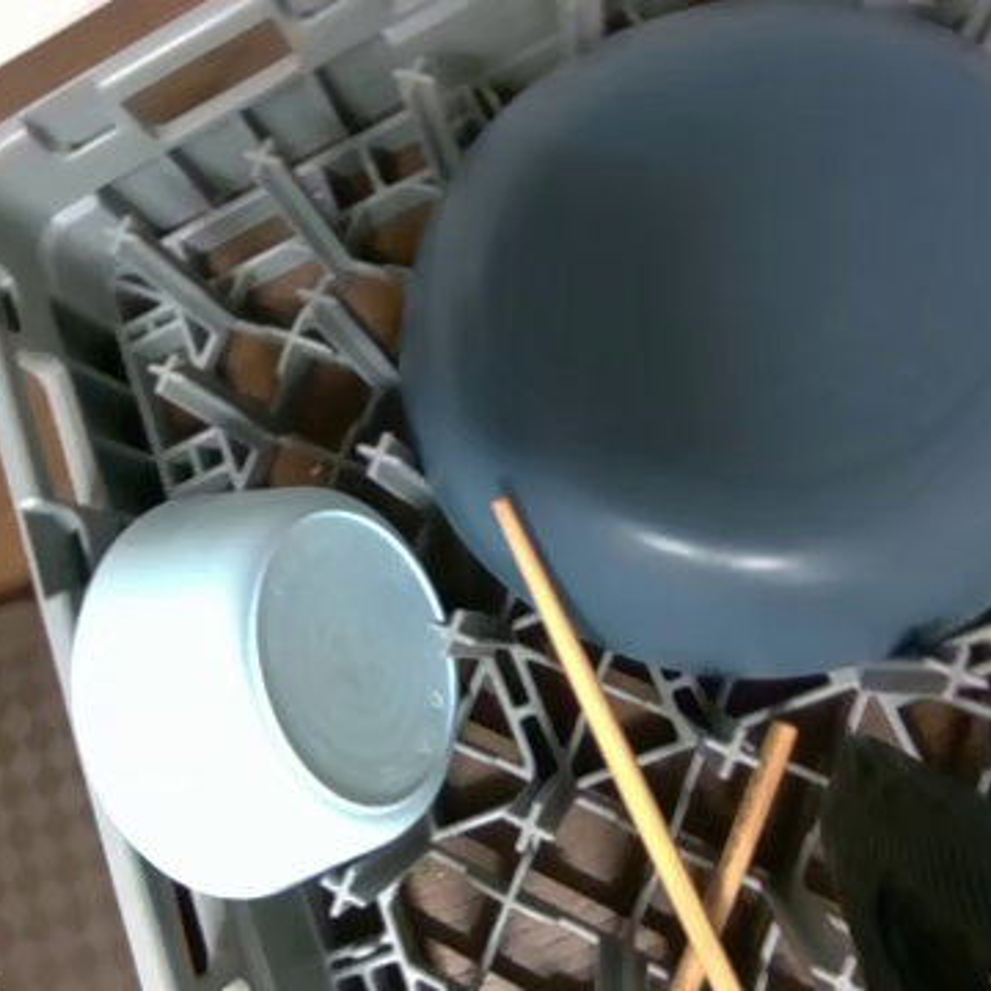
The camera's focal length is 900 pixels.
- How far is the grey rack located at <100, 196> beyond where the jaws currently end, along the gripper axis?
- 28.4 cm.
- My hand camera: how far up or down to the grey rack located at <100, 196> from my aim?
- Up: 3.2 cm.
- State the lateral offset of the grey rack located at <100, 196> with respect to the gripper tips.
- Left: 10.6 cm.
